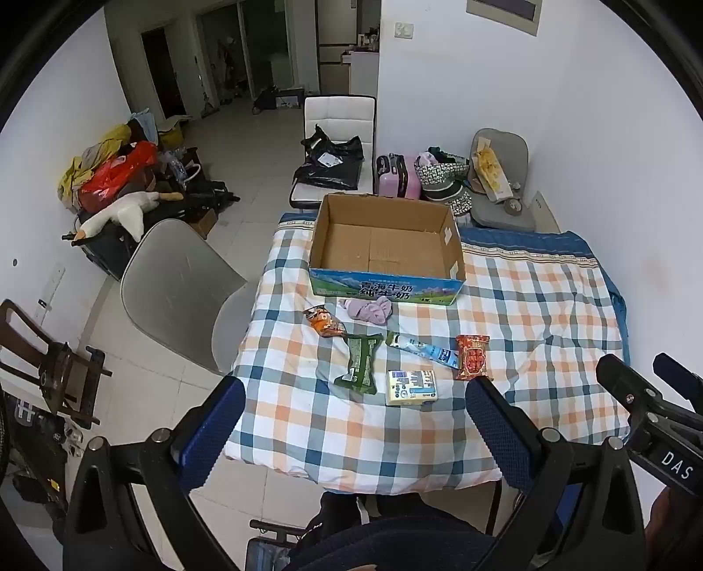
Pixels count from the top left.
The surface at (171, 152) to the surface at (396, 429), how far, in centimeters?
Around 246.5 cm.

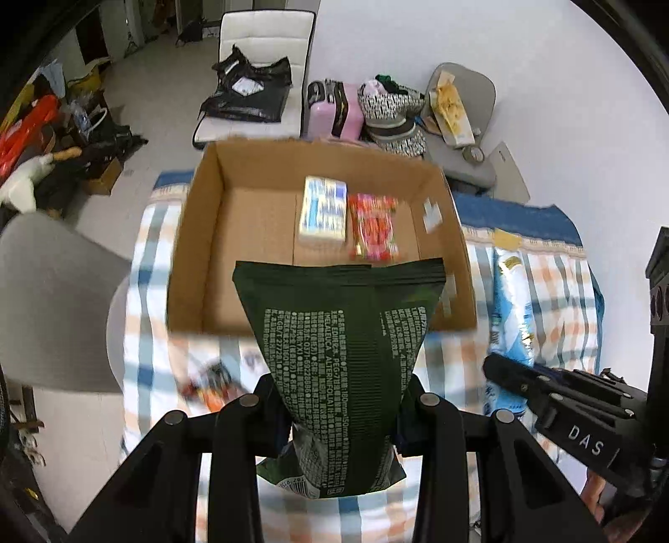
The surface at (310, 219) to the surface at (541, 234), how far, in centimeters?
Around 57.6 cm.

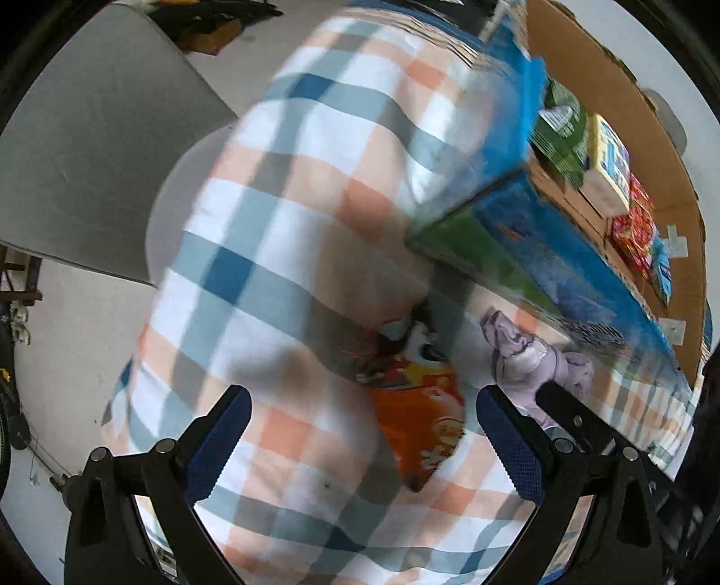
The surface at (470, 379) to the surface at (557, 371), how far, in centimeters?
Around 6.4 cm.

